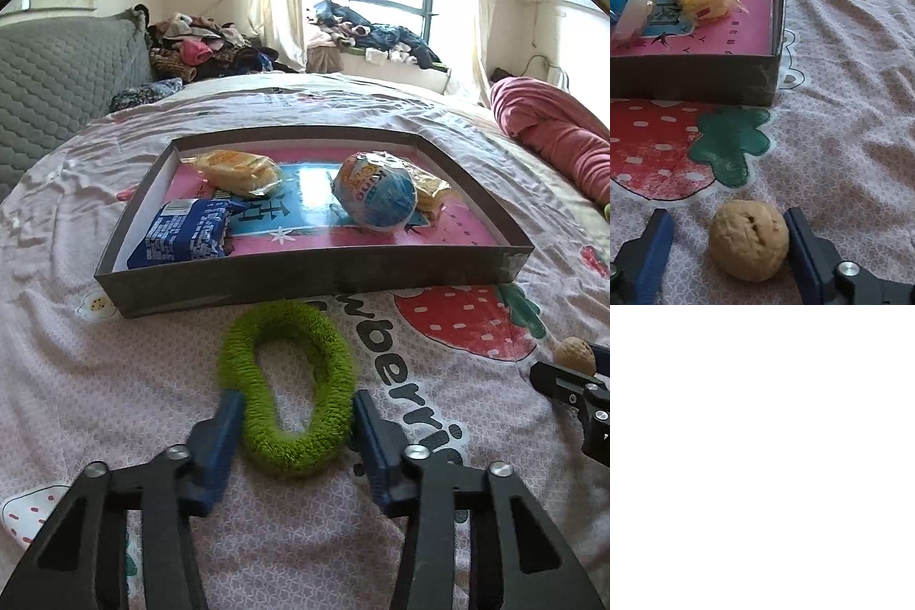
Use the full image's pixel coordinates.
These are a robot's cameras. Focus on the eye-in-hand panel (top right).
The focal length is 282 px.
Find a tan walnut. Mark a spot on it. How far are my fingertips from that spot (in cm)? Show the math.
Where the fingertips would meet: at (731, 220), depth ≈ 12.9 cm
Tan walnut: at (748, 241), depth ≈ 9.3 cm
Ahead = object depth - fingertip depth = 9.3 - 12.9 = -3.6 cm
Right of the fingertips ≈ 0.6 cm
Down from the fingertips ≈ -0.3 cm
Distance = √(ahead² + right² + down²) = √((-3.6)² + 0.6² + (-0.3)²) = 3.7 cm
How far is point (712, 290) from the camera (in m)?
0.099
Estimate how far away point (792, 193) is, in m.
0.126
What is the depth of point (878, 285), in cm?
6.5
